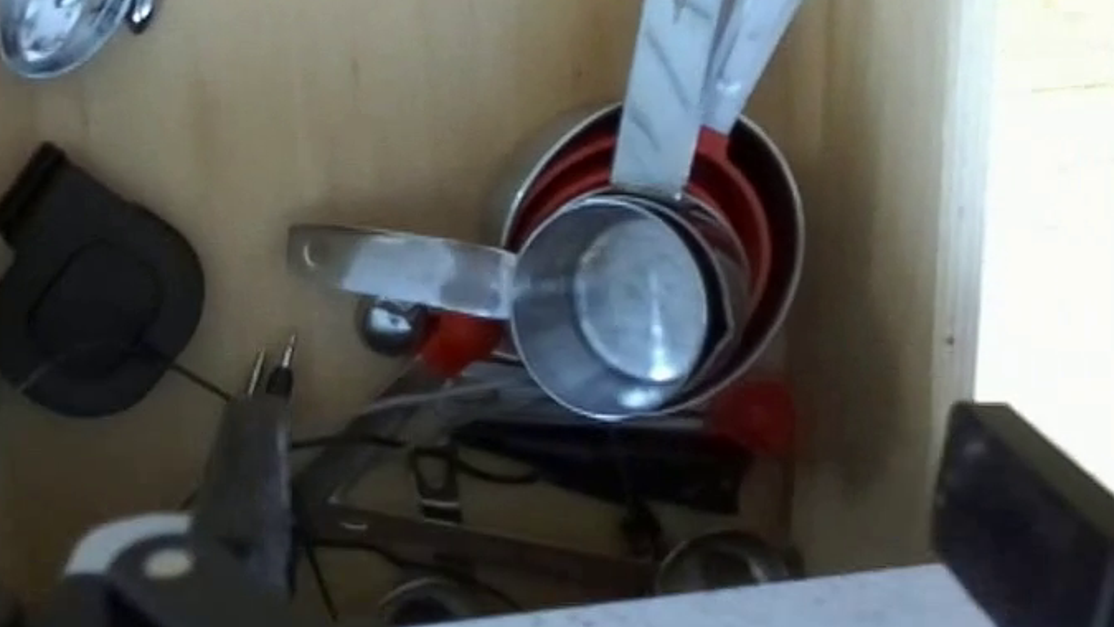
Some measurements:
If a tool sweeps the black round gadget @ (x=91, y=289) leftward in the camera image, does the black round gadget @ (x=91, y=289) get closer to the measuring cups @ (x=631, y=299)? no
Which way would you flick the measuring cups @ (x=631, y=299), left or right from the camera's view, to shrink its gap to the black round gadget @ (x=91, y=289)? left
